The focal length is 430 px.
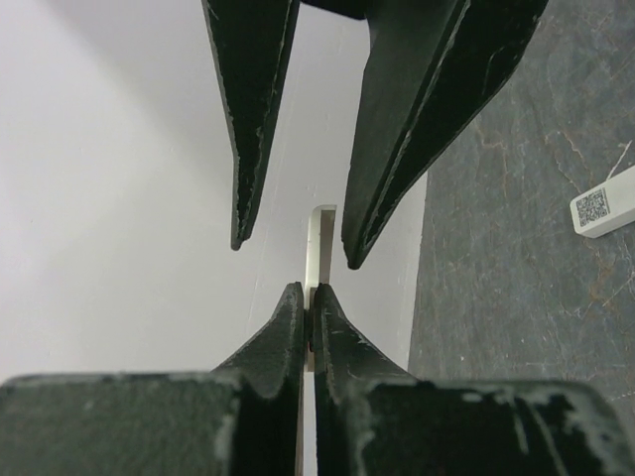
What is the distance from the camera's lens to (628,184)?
335 mm

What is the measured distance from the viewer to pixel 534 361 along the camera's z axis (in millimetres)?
409

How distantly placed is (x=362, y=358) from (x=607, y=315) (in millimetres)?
353

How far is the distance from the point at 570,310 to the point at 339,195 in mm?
372

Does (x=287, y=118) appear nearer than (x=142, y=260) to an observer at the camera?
No

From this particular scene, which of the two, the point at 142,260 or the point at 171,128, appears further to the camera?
the point at 171,128

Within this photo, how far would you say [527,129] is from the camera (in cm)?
49.3

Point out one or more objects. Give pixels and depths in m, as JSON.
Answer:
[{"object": "QR code", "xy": [592, 207], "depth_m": 0.361}]

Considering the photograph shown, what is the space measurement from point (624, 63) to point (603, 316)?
0.232 meters

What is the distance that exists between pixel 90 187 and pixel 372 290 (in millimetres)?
424

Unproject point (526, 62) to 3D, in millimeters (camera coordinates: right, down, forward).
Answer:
(256, -215, 523)

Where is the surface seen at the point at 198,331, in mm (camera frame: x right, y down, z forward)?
(-160, 127, 578)

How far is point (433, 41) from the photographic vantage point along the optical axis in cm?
10.2

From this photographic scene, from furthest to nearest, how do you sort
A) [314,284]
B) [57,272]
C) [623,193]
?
[57,272]
[623,193]
[314,284]

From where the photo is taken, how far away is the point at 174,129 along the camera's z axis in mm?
618

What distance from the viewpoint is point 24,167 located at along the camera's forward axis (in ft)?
1.813

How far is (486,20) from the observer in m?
0.098

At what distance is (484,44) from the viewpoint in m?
0.100
